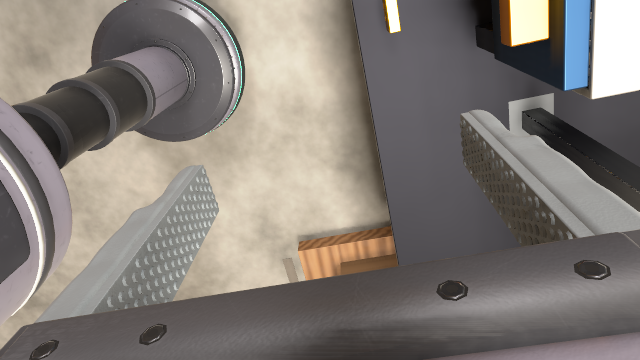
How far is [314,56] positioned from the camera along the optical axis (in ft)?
4.689

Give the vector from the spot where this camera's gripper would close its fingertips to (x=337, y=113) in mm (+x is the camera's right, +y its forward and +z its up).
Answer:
(57, 1322, 229)

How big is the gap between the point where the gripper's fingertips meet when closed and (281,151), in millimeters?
1403

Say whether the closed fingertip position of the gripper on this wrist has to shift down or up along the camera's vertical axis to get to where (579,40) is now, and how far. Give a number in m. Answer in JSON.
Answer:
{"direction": "up", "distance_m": 0.102}

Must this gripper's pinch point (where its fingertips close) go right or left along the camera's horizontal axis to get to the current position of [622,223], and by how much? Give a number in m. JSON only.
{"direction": "right", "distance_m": 0.057}

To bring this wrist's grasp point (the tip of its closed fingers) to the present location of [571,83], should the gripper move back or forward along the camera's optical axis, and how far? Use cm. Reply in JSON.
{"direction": "forward", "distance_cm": 16.0}

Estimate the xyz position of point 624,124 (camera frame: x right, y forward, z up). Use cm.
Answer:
(47.0, 65.6, 8.6)

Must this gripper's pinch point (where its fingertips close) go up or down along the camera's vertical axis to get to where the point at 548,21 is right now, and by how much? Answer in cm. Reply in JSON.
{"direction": "up", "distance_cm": 12.3}

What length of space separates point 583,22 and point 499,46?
15.4 centimetres

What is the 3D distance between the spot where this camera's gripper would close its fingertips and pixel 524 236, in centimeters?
8.6

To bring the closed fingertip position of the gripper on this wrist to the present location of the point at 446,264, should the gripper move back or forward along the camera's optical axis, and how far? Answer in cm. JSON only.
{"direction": "back", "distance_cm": 11.3}

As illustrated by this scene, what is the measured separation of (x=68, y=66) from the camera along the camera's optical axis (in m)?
1.476

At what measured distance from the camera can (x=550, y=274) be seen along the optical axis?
0.065 meters

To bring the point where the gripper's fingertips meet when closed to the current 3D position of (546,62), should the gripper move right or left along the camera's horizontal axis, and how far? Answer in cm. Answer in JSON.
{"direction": "right", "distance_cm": 19.1}

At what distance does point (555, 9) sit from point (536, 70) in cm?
6.7

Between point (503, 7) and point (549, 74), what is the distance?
7.0 cm

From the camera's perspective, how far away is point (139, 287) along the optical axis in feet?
0.403

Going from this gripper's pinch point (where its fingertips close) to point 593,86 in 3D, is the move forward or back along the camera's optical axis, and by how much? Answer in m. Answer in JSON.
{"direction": "forward", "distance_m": 0.156}

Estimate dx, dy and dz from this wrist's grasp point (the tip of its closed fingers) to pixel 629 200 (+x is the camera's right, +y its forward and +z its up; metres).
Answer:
(0.297, 0.229, -0.027)

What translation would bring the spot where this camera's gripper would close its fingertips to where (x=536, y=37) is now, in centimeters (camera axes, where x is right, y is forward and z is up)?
(17.5, 16.8, 11.2)
